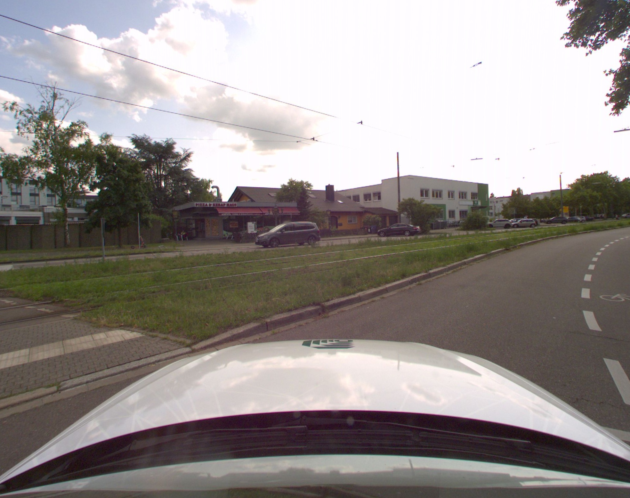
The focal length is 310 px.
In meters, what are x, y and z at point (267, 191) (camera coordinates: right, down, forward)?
(-7.14, -8.69, 46.90)

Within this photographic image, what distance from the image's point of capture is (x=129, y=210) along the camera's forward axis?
26024mm

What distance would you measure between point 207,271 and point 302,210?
27.7 metres

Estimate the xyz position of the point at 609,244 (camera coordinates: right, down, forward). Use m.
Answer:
(14.46, -0.25, 14.87)

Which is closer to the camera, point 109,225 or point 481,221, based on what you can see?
point 109,225

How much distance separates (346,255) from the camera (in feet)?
46.6

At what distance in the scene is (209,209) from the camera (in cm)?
3311

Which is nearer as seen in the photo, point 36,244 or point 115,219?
point 115,219

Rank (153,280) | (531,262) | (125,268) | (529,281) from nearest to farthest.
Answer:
1. (529,281)
2. (153,280)
3. (531,262)
4. (125,268)

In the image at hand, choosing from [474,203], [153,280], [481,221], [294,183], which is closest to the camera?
[153,280]

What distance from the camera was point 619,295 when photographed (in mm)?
5887

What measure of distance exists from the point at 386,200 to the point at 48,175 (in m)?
46.7

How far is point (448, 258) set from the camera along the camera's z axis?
401 inches

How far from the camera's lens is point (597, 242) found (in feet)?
51.7

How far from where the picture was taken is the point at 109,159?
25.1 meters

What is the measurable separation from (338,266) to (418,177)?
48.1 metres

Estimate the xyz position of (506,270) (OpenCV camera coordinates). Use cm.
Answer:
(542, 58, 872)

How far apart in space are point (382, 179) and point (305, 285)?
174 feet

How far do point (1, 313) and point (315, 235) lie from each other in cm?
1831

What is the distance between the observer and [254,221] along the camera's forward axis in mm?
35582

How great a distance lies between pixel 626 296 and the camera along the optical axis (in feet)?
19.1

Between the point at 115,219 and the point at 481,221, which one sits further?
the point at 481,221

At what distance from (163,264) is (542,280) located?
41.2ft
